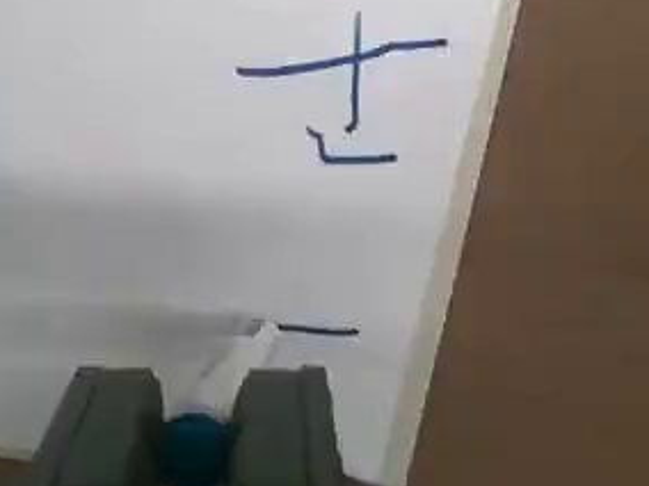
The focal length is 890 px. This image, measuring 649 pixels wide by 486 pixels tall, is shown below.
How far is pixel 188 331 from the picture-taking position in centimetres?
28.8

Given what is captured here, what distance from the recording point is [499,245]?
0.309 m

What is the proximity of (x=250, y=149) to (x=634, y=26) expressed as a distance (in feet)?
0.456

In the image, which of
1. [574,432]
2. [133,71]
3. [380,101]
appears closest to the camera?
[133,71]

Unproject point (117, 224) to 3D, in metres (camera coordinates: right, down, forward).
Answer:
(-0.065, -0.006, 0.275)

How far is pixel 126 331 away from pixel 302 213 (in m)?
0.068

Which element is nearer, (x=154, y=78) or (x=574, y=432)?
(x=154, y=78)

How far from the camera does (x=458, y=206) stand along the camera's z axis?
0.301m

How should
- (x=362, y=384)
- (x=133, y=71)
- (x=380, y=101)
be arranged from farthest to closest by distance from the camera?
(x=362, y=384) → (x=380, y=101) → (x=133, y=71)

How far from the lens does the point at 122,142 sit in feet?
0.883

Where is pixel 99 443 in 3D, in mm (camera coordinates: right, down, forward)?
(-31, 27, 121)

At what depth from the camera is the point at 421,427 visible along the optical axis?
31.7cm

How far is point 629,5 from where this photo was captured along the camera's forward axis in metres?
0.301

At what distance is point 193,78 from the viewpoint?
0.270 meters

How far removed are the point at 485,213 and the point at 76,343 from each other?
141mm

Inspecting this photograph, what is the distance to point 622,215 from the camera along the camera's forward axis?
0.318 meters

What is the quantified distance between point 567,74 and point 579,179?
37 millimetres

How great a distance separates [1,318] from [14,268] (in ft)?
0.054

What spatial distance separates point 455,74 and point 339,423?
0.124 meters

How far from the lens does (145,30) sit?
26.3cm

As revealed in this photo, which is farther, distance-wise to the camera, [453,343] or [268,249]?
[453,343]

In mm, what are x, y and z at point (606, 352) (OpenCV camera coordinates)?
(100, 38, 328)

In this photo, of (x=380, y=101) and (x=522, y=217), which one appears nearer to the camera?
(x=380, y=101)
